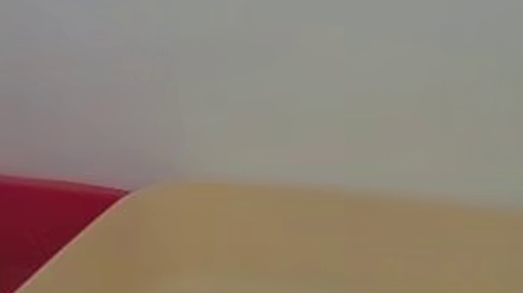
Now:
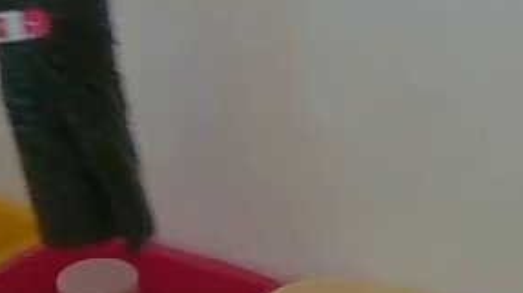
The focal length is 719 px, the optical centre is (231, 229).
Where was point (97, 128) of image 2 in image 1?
moved
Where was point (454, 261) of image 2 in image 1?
[294, 147]
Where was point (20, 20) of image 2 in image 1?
moved
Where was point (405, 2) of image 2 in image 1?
out of view
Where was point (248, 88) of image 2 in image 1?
out of view
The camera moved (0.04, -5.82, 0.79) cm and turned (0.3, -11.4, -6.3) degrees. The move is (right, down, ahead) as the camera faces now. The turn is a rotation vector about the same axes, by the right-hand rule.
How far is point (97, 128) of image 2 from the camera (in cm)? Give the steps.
Same point in image 1: it moved, so can't triangulate
Depth ≈ 26.9 cm
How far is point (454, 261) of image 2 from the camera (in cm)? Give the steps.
Same point in image 1: (294, 147)
Lens distortion: small
Without the rotation = (294, 147) rotated by (-0.3, 11.4, 6.3) degrees = (451, 163)
Parallax in y = 163 − 261 = -98 px
Pixels from centre = 163 − 229 = -66 px
Depth = (focal length × move down − pixels from centre × move ahead) / parallax = (719 × (-5.82) − (-66) × 0.79) / (-98) = (-4184.58 − (-52.14)) / (-98) = -4132.44 / (-98) = 42.2 cm
